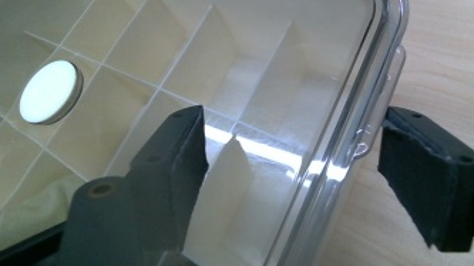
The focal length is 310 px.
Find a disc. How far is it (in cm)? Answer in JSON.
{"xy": [50, 90], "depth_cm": 15.2}
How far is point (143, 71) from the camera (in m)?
0.229
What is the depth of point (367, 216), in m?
0.160
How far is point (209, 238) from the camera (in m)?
0.165
